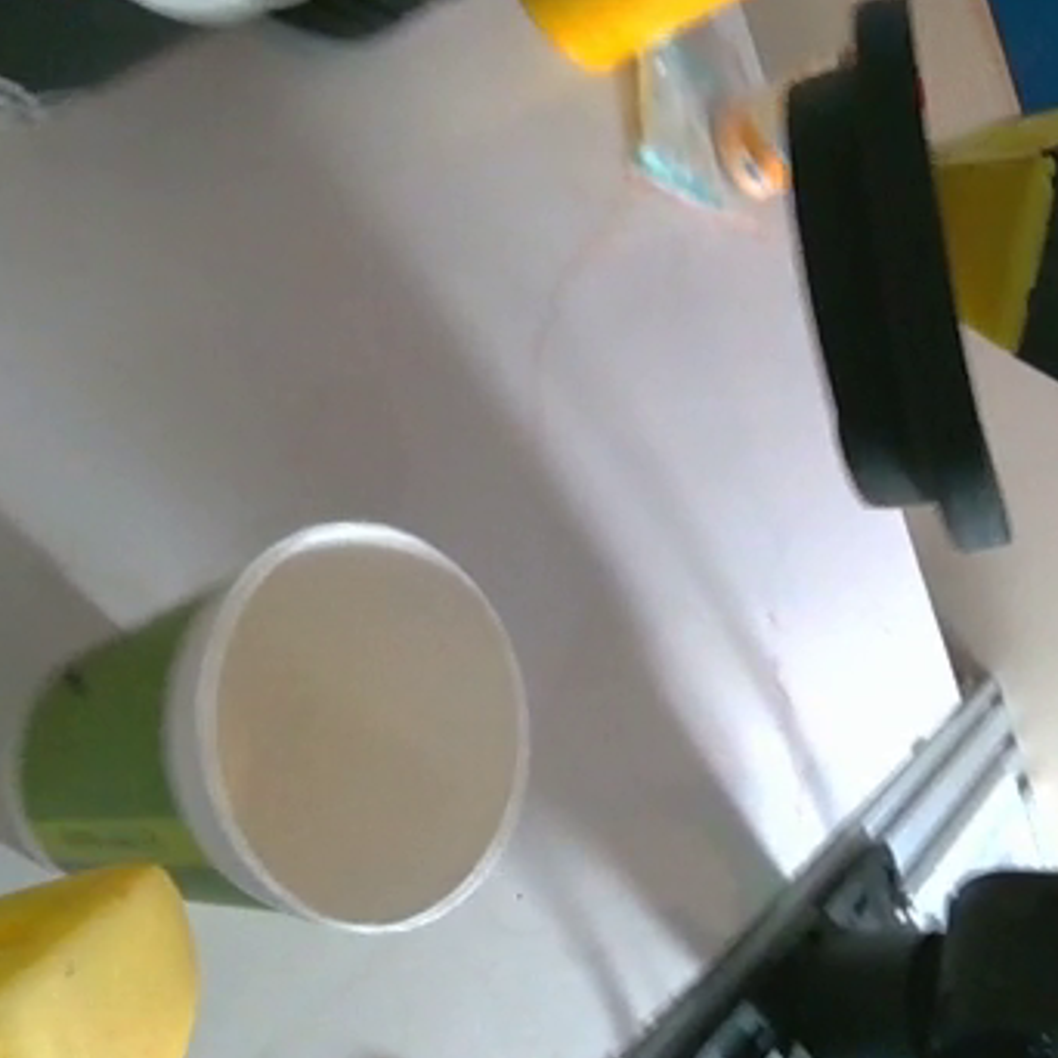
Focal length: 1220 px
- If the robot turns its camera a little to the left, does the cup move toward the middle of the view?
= yes
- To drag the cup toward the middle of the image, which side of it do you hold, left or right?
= right
